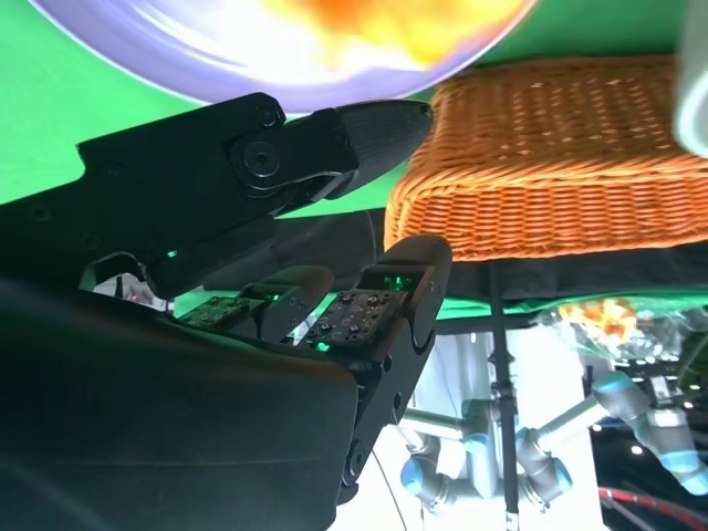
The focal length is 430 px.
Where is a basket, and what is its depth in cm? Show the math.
Position in the image: (543, 166)
Edges: (408, 166), (681, 150)
Span in pixels = sqrt((681 - 408)**2 + (166 - 150)**2) = 273 px
Real span ~ 13.3 cm
Distance = focal length * real span / span in pixels = 430 * 13.3 / 273 = 20.9 cm
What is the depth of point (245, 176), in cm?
8.0
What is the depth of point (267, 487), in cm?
6.5
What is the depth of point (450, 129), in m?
0.238
